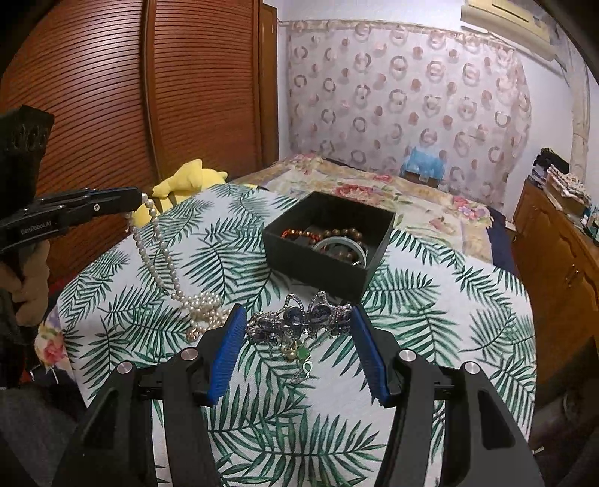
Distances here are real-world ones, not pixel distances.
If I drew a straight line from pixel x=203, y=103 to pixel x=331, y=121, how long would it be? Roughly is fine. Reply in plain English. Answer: Just about 139 cm.
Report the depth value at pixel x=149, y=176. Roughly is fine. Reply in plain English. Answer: That's 85 cm.
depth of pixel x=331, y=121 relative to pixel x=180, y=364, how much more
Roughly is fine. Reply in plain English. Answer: 186 cm, approximately.
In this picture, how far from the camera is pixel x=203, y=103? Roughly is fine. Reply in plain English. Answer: 90 cm or so.
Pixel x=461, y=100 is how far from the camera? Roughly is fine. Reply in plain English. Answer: Roughly 120 cm from the viewpoint.
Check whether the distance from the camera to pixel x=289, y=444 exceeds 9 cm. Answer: yes
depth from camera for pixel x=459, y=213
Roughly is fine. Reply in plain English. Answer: Maybe 102 cm.
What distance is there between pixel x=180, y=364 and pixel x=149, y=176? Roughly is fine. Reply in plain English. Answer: My estimate is 108 cm.
